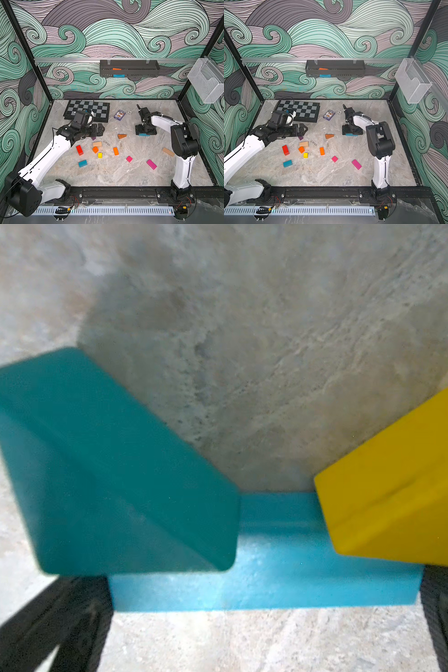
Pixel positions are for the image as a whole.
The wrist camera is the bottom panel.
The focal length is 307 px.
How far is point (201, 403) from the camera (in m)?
0.08
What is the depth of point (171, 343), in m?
0.08
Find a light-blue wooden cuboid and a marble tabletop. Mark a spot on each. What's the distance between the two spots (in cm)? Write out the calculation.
Light-blue wooden cuboid: pixel (292, 541), depth ≈ 8.2 cm
Marble tabletop: pixel (245, 258), depth ≈ 7.3 cm
Difference across the image ≈ 6.8 cm
Depth difference = 8.2 - 7.3 = 0.9 cm
Distance = √(difference across the image² + depth difference²) = √(6.8² + 0.9²) = 6.9 cm
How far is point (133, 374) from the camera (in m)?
0.08
